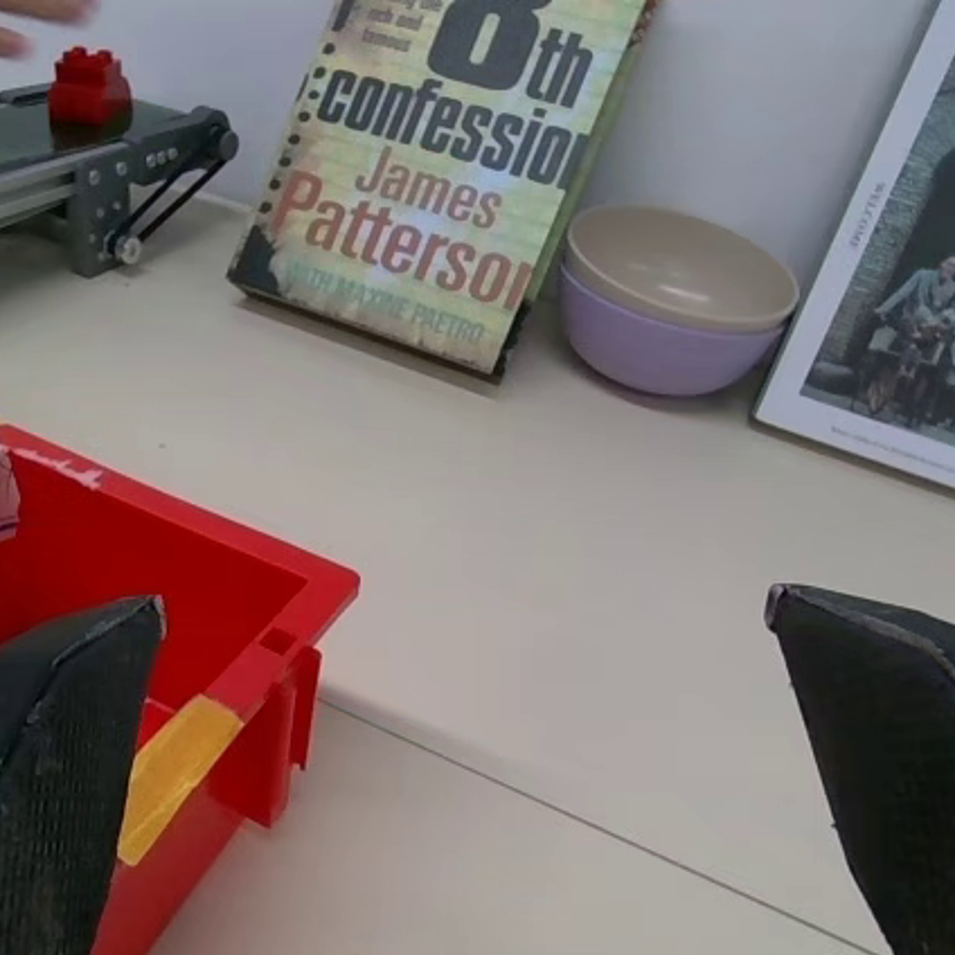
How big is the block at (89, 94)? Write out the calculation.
Physical size ~ 4.4 cm
Edge pixels: (88, 127), (92, 52)
Apparent size = sqrt((92 - 88)**2 + (127 - 52)**2) = 75 px
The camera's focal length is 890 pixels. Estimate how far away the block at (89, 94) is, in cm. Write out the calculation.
Depth = focal length * physical size / apparent size = 890 * 4.4 / 75 = 52.2 cm
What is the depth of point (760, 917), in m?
0.262
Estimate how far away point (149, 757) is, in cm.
17.5
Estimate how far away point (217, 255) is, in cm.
58.9
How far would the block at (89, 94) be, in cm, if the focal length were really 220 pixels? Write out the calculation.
Depth = focal length * physical size / apparent size = 220 * 4.4 / 75 = 12.9 cm
